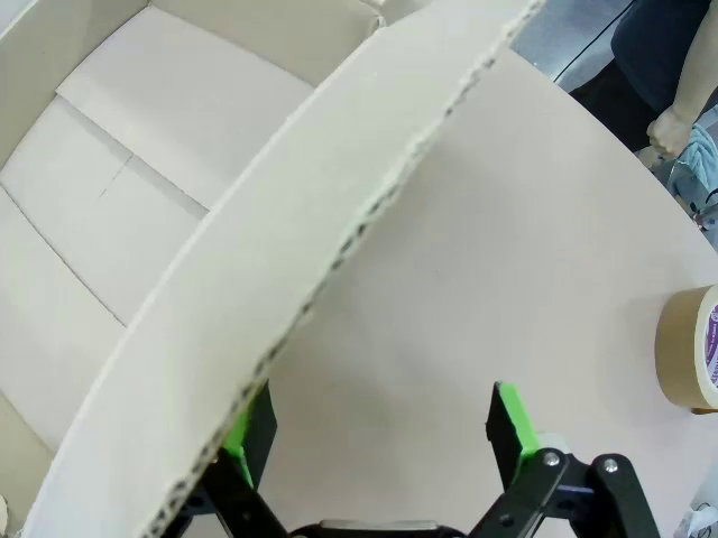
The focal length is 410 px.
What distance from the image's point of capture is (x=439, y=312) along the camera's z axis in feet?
0.862

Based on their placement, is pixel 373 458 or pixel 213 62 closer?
pixel 373 458

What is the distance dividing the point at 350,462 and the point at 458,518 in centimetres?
9.0

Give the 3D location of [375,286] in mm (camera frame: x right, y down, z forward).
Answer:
(11, 5, 261)

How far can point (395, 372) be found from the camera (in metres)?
0.253

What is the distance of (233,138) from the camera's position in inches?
10.47

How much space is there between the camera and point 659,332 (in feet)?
0.907

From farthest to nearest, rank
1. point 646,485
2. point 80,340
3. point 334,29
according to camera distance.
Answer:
point 646,485 → point 80,340 → point 334,29

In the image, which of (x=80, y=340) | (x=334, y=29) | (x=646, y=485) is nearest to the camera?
(x=334, y=29)

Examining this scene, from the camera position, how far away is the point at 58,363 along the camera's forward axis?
0.744ft

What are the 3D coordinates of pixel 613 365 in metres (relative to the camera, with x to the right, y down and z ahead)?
(0.203, 0.070, 0.270)

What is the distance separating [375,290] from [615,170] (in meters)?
0.248

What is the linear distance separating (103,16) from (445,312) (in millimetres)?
381

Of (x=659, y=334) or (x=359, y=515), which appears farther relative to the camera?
(x=659, y=334)

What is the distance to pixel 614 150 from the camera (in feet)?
0.998

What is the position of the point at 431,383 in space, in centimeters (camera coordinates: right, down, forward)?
(4.8, 7.0, 25.4)

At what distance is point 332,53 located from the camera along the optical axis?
23.2 cm

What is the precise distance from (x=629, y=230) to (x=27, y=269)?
1.634 ft

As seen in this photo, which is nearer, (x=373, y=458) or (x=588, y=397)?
(x=373, y=458)

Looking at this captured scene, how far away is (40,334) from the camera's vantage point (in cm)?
22.8

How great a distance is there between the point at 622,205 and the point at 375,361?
9.98 inches

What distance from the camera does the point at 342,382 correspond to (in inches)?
9.80

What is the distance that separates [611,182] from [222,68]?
0.342 m
